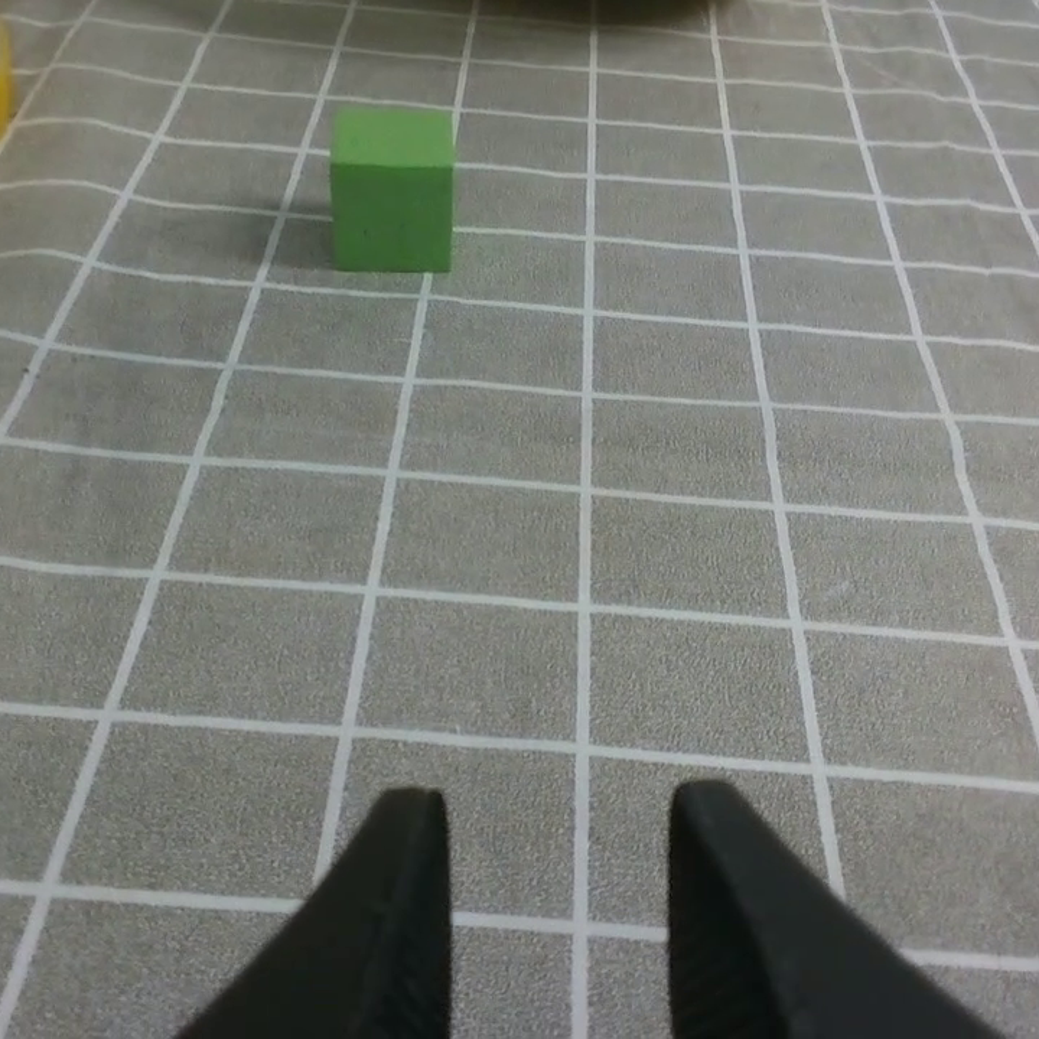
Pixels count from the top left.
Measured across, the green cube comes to 3.4 cm.
